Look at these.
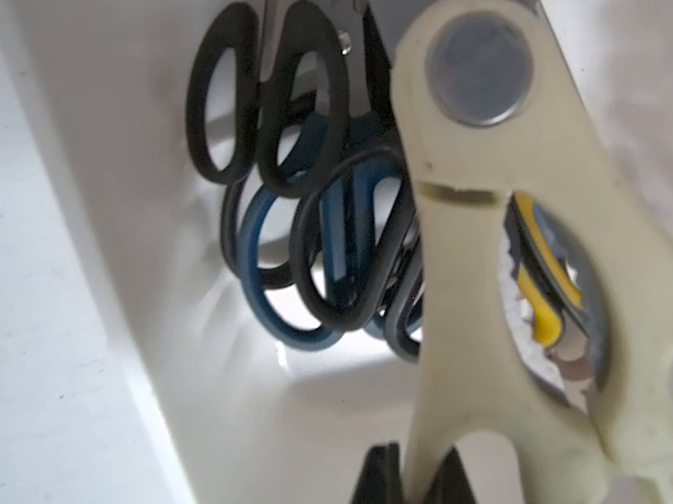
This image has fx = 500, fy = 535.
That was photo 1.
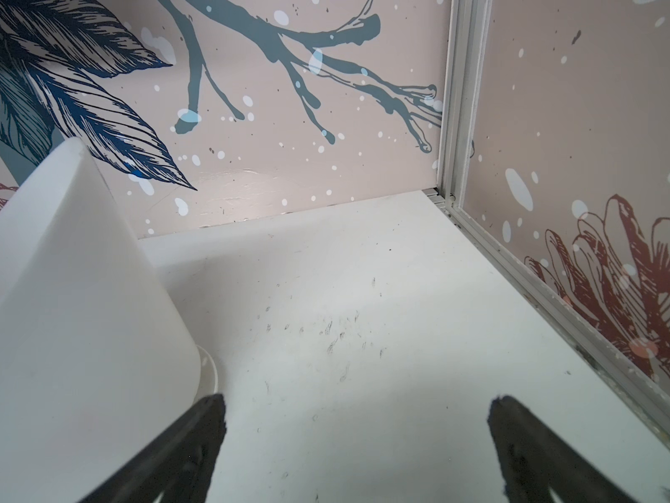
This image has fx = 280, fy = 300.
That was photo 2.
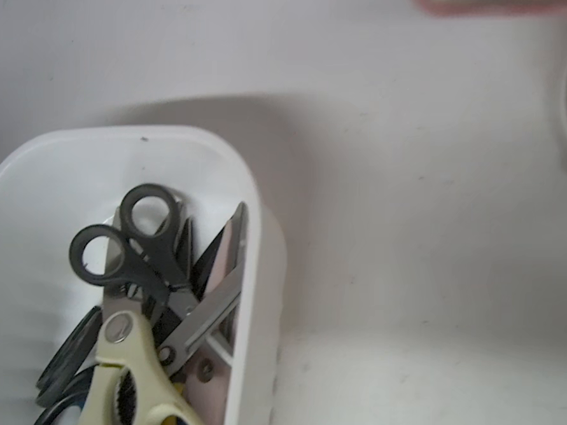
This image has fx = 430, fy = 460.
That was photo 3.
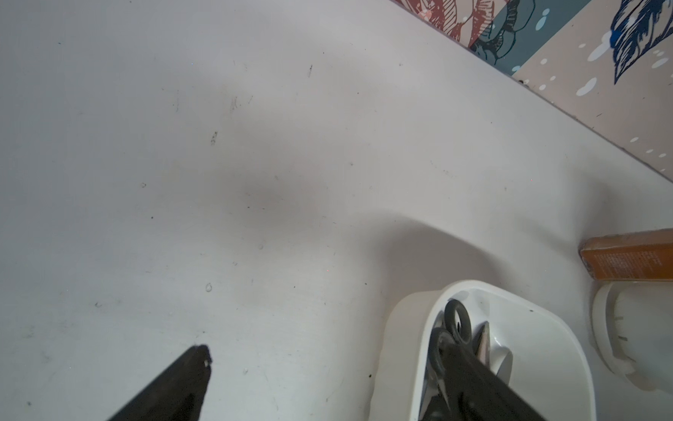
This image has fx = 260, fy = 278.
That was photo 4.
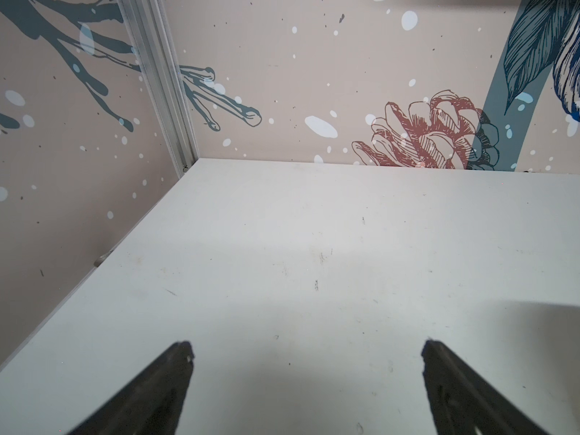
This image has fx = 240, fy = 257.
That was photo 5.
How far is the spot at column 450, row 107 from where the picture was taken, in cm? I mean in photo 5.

~40.3 cm.

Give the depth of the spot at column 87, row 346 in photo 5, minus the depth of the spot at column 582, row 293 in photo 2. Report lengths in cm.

-7.8 cm.

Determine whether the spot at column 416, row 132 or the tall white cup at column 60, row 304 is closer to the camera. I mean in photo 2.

The tall white cup at column 60, row 304.

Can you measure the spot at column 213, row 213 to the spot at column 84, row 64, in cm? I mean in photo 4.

~14.2 cm.

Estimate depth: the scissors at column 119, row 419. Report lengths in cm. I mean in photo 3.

~21.0 cm.

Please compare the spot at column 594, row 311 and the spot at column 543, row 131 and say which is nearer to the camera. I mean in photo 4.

The spot at column 594, row 311.

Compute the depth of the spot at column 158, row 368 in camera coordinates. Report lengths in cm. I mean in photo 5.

~8.1 cm.

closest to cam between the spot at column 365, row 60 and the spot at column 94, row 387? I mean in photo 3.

The spot at column 94, row 387.

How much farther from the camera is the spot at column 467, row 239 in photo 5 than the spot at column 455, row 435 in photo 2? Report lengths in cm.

9.1 cm.

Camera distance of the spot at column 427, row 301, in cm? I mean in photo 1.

~7.6 cm.

